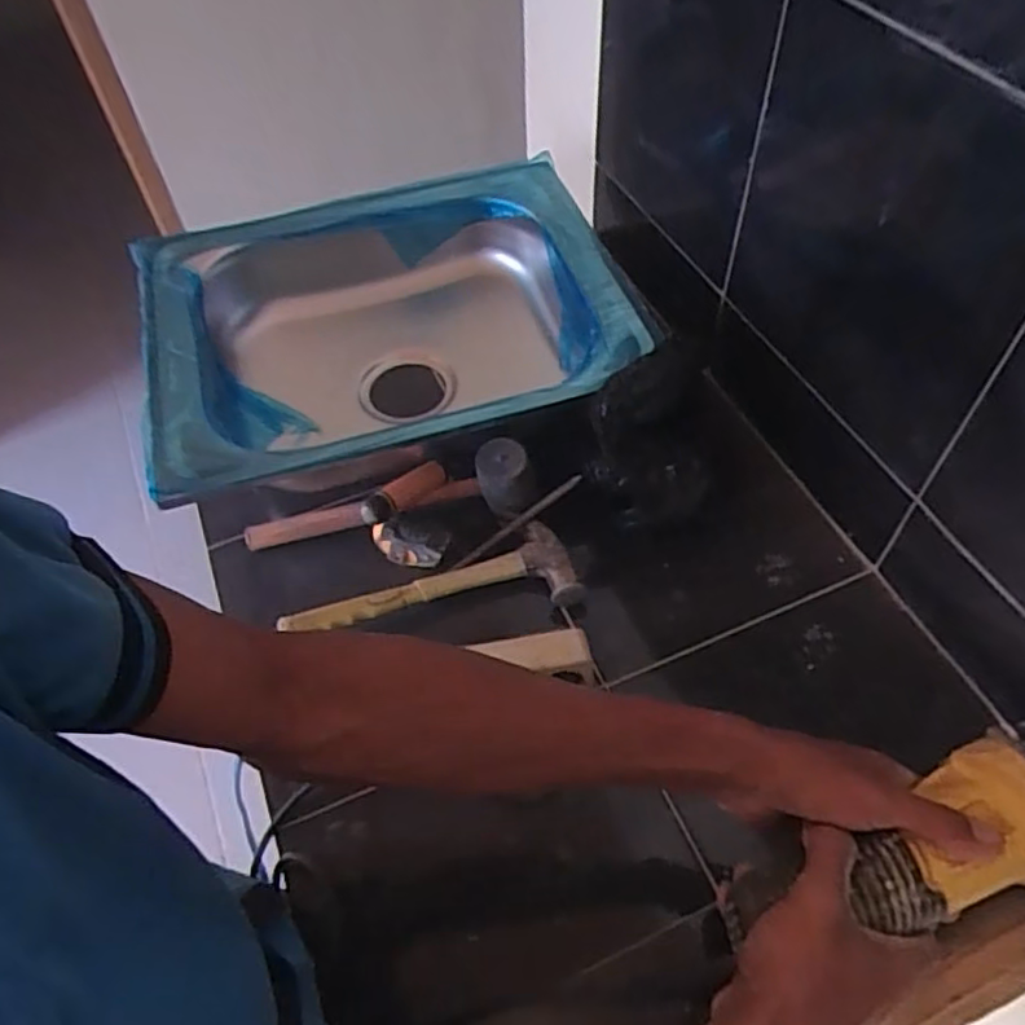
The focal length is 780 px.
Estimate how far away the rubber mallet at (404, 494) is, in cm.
76.5
